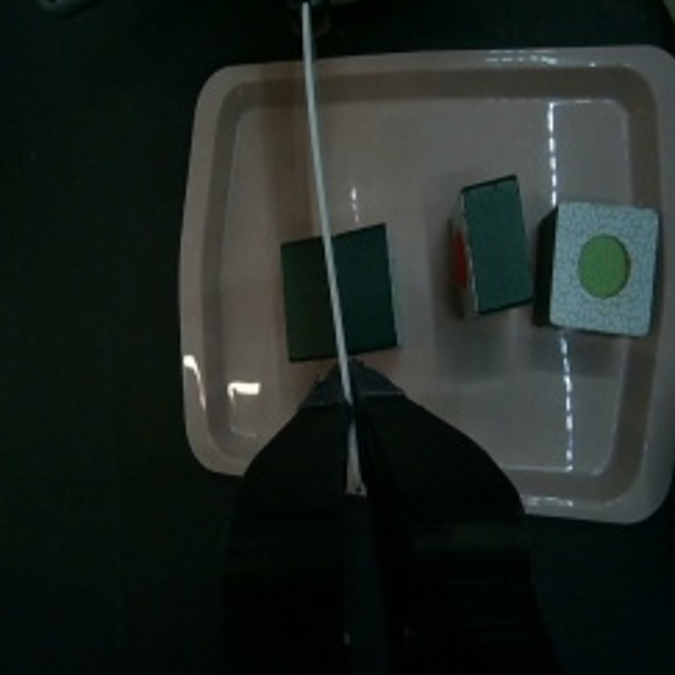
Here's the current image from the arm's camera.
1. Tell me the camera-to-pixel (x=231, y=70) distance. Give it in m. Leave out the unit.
0.228
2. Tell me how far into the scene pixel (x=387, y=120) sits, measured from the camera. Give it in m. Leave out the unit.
0.221
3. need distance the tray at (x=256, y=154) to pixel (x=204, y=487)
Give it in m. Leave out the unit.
0.137
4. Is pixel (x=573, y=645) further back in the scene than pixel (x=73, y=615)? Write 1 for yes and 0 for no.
0
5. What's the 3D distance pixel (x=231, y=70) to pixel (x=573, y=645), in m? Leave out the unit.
0.268
